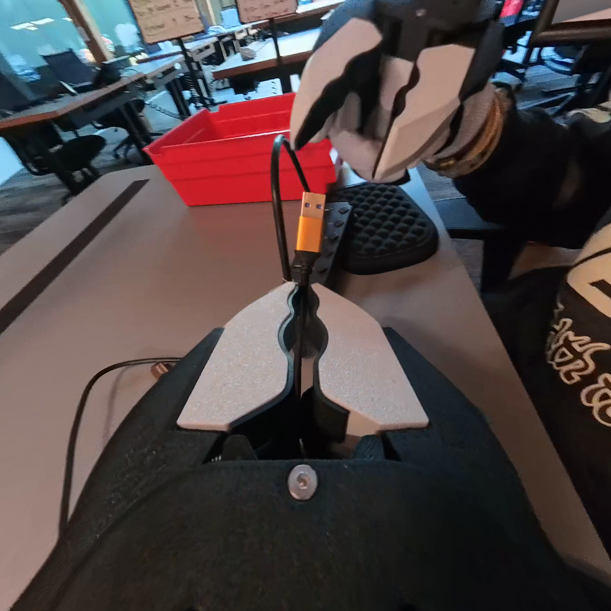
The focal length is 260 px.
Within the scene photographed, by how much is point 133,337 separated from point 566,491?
1.229ft

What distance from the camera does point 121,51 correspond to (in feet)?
13.163

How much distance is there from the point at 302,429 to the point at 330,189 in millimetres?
334

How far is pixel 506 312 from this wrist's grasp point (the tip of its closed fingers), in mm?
270

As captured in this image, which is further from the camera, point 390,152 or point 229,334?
point 390,152

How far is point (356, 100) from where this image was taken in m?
0.171

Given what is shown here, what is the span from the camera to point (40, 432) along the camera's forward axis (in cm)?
22.8

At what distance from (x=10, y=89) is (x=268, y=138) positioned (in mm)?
3200

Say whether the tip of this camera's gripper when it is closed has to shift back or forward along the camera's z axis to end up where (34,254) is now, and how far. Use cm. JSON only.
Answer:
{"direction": "forward", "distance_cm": 31.1}

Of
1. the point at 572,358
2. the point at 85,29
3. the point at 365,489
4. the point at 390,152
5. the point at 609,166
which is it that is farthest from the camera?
the point at 85,29

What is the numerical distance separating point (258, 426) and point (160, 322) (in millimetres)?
274

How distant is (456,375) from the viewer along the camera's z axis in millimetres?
199

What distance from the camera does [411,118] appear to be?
12.0 centimetres

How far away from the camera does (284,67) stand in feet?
4.316

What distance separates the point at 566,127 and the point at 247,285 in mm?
368

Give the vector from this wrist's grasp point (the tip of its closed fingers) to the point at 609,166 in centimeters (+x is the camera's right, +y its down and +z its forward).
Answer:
(29.0, -12.3, 10.1)

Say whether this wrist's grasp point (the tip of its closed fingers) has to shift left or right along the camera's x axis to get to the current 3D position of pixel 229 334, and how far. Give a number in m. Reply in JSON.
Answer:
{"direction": "left", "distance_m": 0.026}

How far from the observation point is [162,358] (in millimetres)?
254

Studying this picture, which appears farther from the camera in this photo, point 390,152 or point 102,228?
point 102,228

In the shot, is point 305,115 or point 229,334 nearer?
point 229,334

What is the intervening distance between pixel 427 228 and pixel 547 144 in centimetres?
12.3

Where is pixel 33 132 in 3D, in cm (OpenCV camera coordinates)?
(-181.2, -115.1, 170.7)

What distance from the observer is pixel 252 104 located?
0.492m

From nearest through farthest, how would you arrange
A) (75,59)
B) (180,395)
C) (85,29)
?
(180,395) < (75,59) < (85,29)

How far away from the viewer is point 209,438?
6.1cm

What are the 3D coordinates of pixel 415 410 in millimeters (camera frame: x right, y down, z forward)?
(29, 27, 67)

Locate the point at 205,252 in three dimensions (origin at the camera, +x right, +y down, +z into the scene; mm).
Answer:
(-143, -76, 369)
